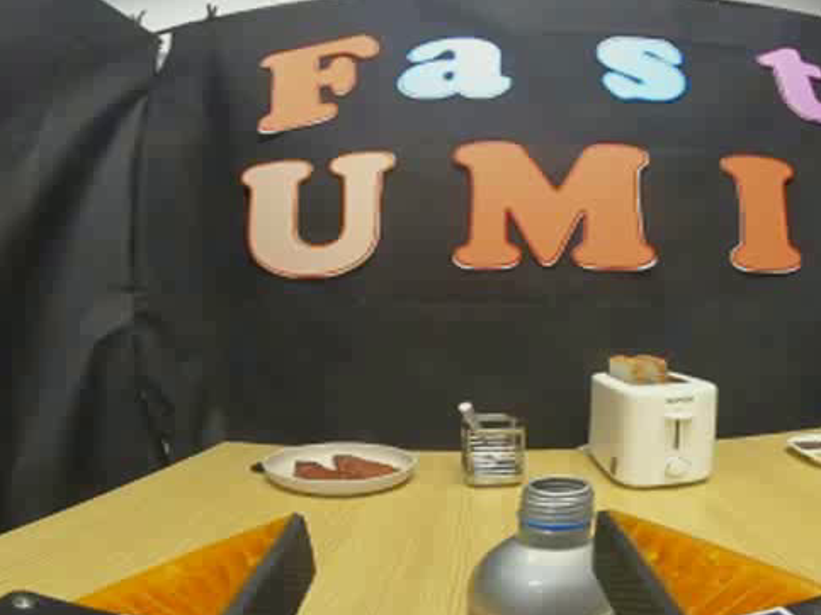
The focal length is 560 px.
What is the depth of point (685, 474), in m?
0.557
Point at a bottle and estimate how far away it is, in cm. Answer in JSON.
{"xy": [536, 607], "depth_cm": 18.4}
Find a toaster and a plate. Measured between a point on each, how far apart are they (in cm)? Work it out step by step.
Toaster: at (650, 420), depth ≈ 56.7 cm
Plate: at (318, 454), depth ≈ 75.6 cm
Difference in the image plane ≈ 40.7 cm
Depth difference = 75.6 - 56.7 = 18.9 cm
Straight-line distance = √(difference in the image plane² + depth difference²) = √(40.7² + 18.9²) = 44.9 cm
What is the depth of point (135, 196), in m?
0.892
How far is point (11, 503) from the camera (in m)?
0.614
